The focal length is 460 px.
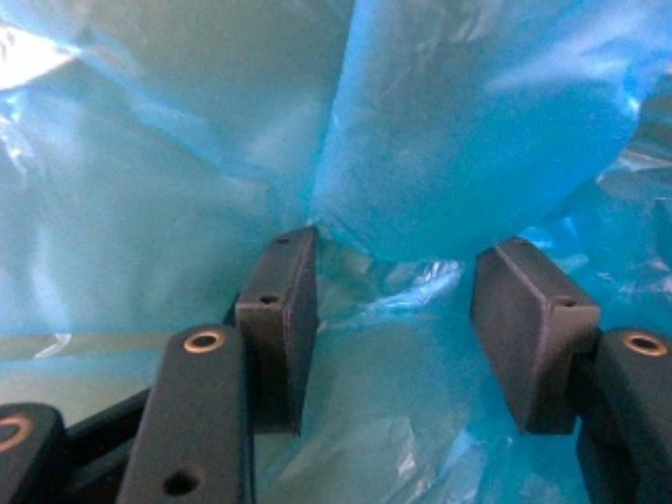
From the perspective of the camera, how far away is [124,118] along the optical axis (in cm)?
11.9

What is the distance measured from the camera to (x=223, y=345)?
0.231 ft

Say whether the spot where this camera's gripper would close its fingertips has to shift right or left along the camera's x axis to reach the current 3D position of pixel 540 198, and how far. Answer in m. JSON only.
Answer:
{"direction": "right", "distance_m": 0.030}

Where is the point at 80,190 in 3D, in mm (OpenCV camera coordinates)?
(-67, -16, 121)

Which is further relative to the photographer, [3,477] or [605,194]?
[605,194]

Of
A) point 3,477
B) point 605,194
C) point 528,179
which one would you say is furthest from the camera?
point 605,194

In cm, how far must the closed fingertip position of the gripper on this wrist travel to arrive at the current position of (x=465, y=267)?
2.4

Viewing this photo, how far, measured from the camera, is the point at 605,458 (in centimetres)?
6.5

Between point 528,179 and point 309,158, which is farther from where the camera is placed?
point 309,158

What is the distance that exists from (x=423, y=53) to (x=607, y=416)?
72 mm

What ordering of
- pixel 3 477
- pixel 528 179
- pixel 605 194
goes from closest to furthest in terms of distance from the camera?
pixel 3 477
pixel 528 179
pixel 605 194

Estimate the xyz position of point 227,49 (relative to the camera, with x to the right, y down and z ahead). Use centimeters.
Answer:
(-2.7, -5.0, 11.3)

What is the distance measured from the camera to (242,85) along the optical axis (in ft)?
0.387

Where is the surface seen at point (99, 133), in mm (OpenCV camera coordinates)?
(-60, -30, 118)

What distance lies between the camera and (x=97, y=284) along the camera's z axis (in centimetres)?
13.0

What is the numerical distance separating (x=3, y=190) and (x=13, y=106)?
2.2 cm

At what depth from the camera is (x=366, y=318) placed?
5.28 inches

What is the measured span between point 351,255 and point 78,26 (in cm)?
8.8

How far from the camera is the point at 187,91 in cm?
11.7

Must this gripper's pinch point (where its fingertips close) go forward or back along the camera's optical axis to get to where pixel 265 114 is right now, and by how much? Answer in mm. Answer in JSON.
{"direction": "forward", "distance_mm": 21}

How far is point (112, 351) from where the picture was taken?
0.135 meters

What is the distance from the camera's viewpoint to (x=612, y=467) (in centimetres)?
6.4

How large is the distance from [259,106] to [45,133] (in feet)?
0.181

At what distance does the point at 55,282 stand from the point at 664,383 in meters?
0.142

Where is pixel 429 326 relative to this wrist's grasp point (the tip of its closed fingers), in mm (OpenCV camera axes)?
(12, 15, 20)

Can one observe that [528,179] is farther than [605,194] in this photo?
No

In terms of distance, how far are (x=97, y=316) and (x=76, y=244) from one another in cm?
2.2
